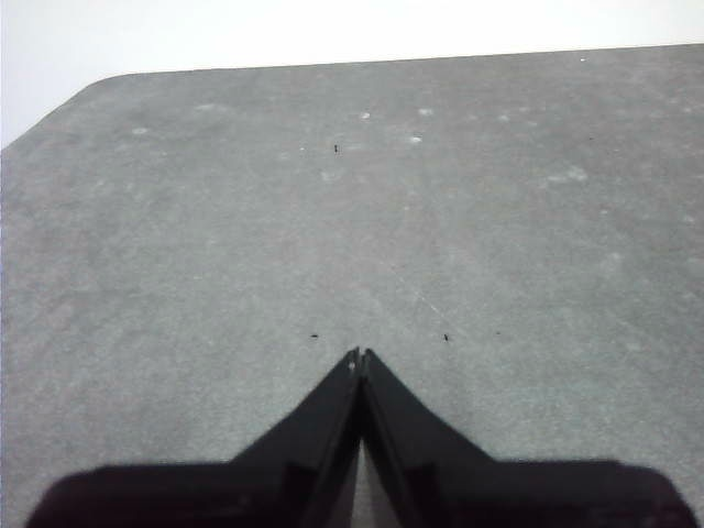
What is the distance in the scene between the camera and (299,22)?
2.173 feet

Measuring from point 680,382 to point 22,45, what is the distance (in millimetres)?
832

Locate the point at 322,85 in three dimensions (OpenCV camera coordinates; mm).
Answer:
(-46, -223, 621)

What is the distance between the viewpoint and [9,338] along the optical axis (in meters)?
0.288

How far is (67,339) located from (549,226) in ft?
1.028

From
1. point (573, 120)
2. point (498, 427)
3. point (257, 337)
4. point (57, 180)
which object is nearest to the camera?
point (498, 427)

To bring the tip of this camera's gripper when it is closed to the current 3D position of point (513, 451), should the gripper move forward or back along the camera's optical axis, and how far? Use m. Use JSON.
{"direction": "forward", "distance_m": 0.084}

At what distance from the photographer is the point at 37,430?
0.237 metres

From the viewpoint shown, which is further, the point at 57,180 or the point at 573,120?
the point at 573,120

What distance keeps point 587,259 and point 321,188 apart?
207 mm

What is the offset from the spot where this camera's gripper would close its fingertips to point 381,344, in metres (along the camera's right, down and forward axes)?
(0.011, 0.016, 0.137)

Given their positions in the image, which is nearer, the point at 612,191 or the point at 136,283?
the point at 136,283

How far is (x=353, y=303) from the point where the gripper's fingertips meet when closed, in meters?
0.165

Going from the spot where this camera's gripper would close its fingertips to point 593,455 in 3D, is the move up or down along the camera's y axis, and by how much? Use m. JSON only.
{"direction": "down", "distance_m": 0.054}

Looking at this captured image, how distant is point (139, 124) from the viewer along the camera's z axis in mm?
543

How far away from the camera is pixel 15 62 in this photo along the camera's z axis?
691 millimetres

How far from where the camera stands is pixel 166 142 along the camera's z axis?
503mm

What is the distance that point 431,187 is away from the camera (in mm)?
403

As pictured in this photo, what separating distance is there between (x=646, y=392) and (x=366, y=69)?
0.544 metres

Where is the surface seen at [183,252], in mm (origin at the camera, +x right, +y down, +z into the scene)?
(-123, -9, 348)

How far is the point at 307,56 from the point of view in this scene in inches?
27.16

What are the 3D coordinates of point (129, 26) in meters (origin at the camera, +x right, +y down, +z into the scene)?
(-0.306, -0.316, 0.665)

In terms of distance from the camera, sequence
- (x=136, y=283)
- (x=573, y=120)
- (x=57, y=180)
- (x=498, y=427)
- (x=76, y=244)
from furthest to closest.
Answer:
(x=573, y=120)
(x=57, y=180)
(x=76, y=244)
(x=136, y=283)
(x=498, y=427)

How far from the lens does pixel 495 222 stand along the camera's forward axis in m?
0.357

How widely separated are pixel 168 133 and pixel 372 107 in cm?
21.8

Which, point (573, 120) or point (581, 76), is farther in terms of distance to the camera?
point (581, 76)

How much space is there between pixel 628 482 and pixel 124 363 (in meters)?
0.266
